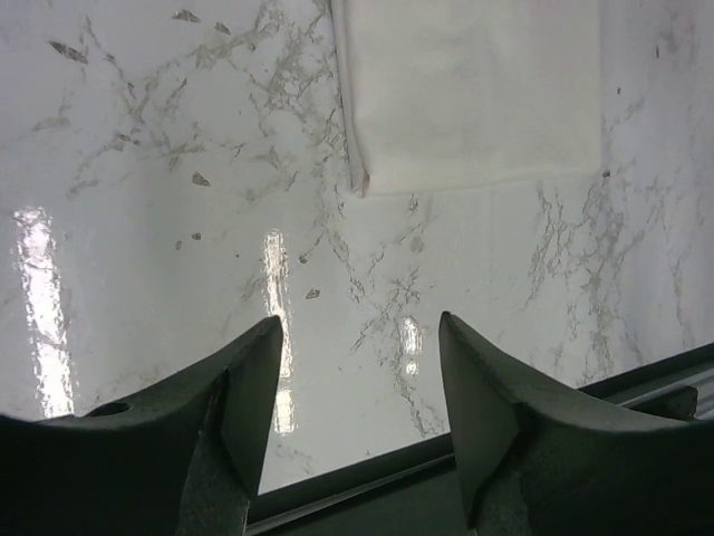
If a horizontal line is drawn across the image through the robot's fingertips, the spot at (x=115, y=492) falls below it.
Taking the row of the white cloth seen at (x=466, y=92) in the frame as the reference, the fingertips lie below it.
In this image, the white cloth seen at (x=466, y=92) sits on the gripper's right.
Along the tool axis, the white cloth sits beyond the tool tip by 24 cm.
